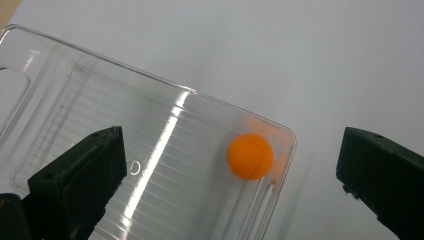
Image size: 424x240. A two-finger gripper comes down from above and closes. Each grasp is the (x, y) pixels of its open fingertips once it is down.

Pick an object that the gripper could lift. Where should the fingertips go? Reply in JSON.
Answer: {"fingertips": [[228, 131], [269, 184]]}

